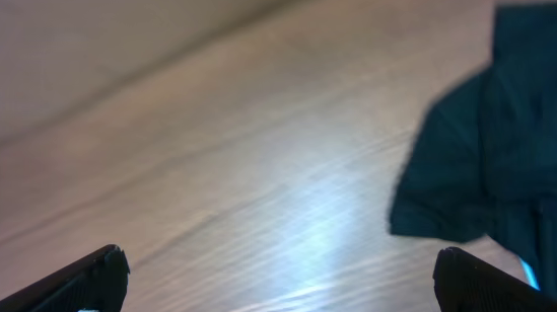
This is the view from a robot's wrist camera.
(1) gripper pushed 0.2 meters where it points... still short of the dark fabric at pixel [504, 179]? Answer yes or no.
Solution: Yes
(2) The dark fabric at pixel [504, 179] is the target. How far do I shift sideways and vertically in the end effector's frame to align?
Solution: 245 millimeters to the right and 114 millimeters down
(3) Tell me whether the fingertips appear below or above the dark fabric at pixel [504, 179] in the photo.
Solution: Below
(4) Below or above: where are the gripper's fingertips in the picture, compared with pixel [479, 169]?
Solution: Below
